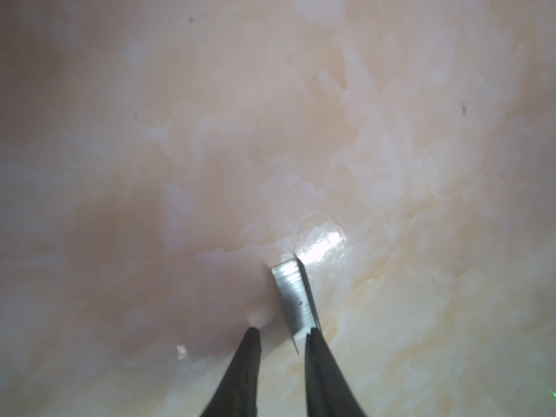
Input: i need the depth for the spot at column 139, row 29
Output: 0.072 m.
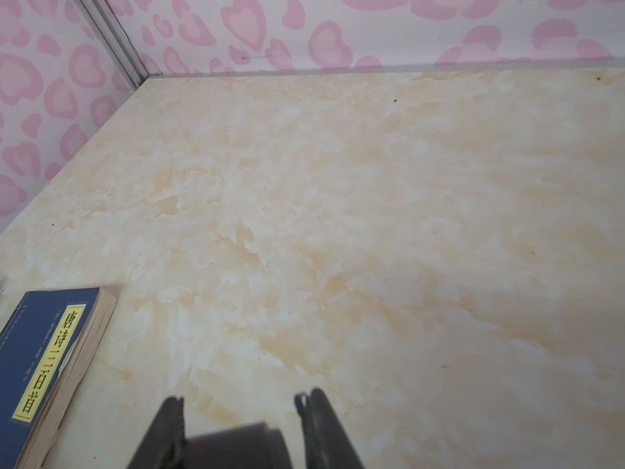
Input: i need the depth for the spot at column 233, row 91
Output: 0.479 m.
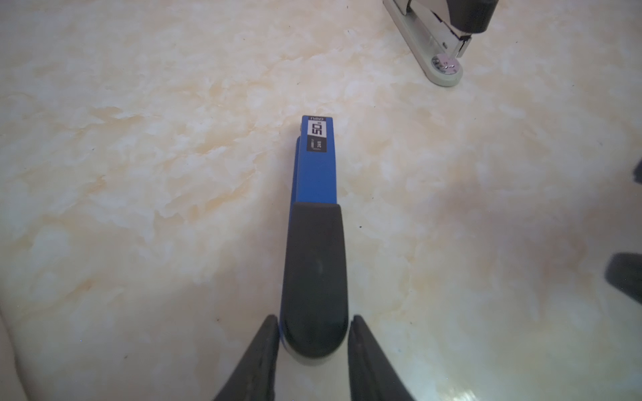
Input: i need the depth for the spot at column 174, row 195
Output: 0.176 m.
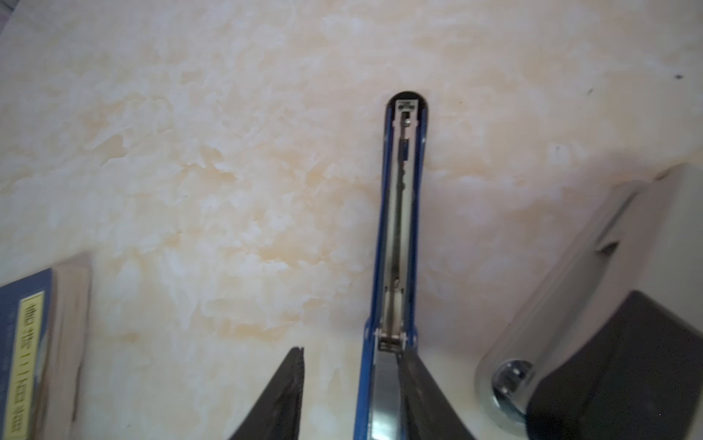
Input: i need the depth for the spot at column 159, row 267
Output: 0.196 m.
